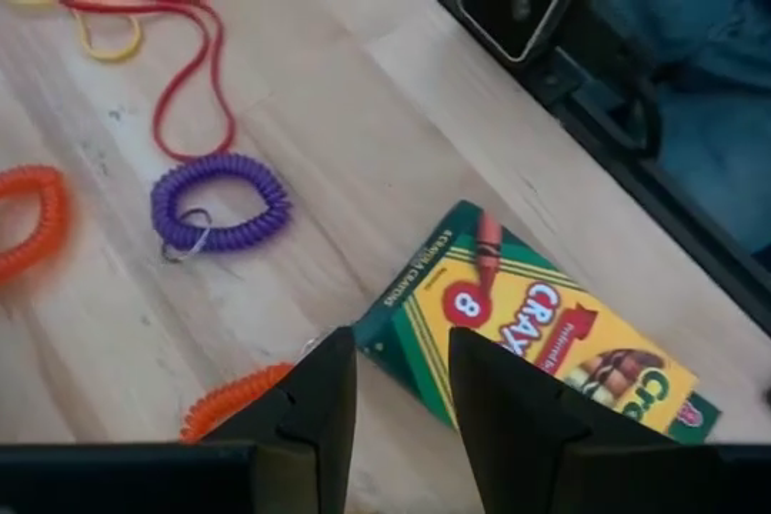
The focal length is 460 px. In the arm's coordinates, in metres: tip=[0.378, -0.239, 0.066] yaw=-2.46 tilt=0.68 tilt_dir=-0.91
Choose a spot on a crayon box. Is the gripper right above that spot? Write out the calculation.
Crayon box: at (479, 284)
Going straight down, the gripper lands at: (384, 368)
Offset right in the picture: about 0.035 m
Offset up in the picture: about 0.029 m
Picture right, in the arm's axes = (cos(yaw), sin(yaw)) = (cos(-2.46), sin(-2.46)) = (-0.777, -0.630)
Picture up, in the arm's axes = (-sin(yaw), cos(yaw)) = (0.630, -0.777)
Move = offset right * picture right + offset up * picture up = 0.035 * (-0.777, -0.630) + 0.029 * (0.630, -0.777) = (-0.009, -0.045) m
Target = tip + move = (0.378, -0.239) + (-0.009, -0.045) = (0.369, -0.284) m
Distance to move = sqrt((-0.009)^2 + (-0.045)^2) = 0.046 m
Lined up (within 0.02 m)? 0.046 >= 0.02, so no
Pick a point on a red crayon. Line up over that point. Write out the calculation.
Red crayon: at (489, 237)
Going straight down, the gripper lands at: (384, 368)
Offset right in the picture: about 0.041 m
Offset up in the picture: about 0.047 m
Picture right, in the arm's axes = (cos(yaw), sin(yaw)) = (cos(-2.46), sin(-2.46)) = (-0.777, -0.630)
Picture up, in the arm's axes = (-sin(yaw), cos(yaw)) = (0.630, -0.777)
Move = offset right * picture right + offset up * picture up = 0.041 * (-0.777, -0.630) + 0.047 * (0.630, -0.777) = (-0.002, -0.062) m
Target = tip + move = (0.378, -0.239) + (-0.002, -0.062) = (0.376, -0.301) m
Distance to move = sqrt((-0.002)^2 + (-0.062)^2) = 0.062 m
Already lined up (within 0.02 m)? 0.062 >= 0.02, so no
